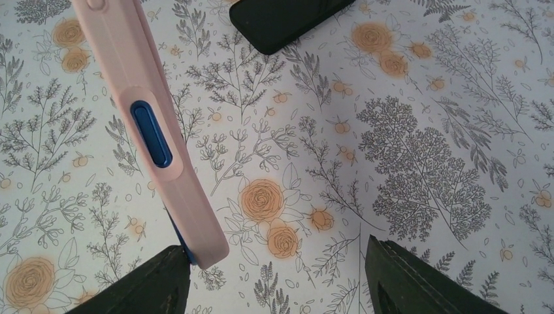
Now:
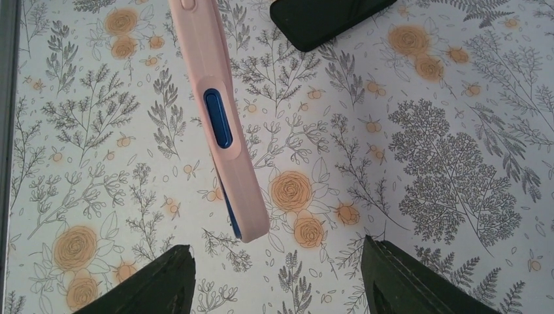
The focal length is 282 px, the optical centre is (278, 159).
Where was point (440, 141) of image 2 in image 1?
[409, 137]
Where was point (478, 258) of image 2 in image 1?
[453, 253]
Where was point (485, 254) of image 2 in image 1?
[460, 248]
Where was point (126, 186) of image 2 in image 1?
[85, 209]
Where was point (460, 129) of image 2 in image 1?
[427, 124]
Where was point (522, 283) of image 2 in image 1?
[496, 273]
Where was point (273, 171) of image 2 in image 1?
[242, 180]
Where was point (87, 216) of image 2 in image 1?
[42, 245]
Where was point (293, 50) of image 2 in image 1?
[256, 54]
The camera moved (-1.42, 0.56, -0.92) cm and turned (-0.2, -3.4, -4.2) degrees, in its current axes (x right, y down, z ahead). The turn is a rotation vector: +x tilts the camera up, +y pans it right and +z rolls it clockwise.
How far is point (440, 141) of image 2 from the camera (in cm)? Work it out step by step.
Same point in image 1: (409, 137)
Lens distortion: small
Without the rotation = (409, 137) rotated by (0.2, 3.4, 4.2) degrees = (431, 146)
Parallax in x = 431 - 440 = -9 px, too small to triangulate
Depth ≈ 27.7 cm
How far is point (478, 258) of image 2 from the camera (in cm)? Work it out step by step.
Same point in image 1: (453, 253)
Lens distortion: small
Without the rotation = (453, 253) rotated by (0.2, 3.4, 4.2) degrees = (469, 269)
Parallax in y = 269 - 258 = 11 px
Pixels from centre = 269 - 159 = 110 px
Depth = (focal length * move down - pixels from centre * move ahead) / parallax = (282 * 0.56 - 110 * (-0.92)) / 11 = (157.92 - (-101.2)) / 11 = 259.12 / 11 = 23.6 cm
